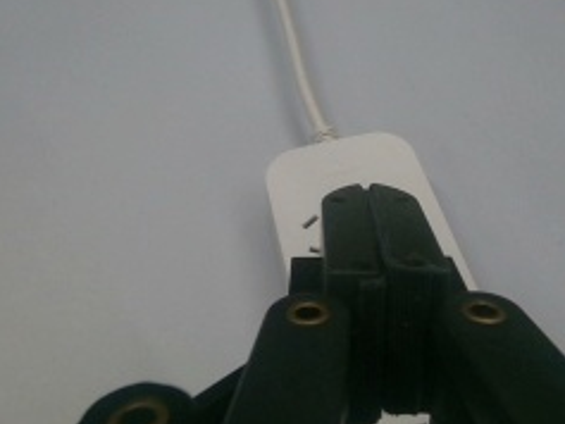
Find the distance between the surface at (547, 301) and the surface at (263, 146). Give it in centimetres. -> Approximately 15.4cm
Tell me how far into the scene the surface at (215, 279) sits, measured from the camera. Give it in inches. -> Approximately 9.2in
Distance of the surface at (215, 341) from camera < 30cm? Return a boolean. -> True
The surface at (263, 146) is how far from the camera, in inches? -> Approximately 10.7in
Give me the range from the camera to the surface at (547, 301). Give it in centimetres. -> Approximately 21.7cm
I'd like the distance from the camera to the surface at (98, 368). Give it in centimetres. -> Approximately 21.5cm
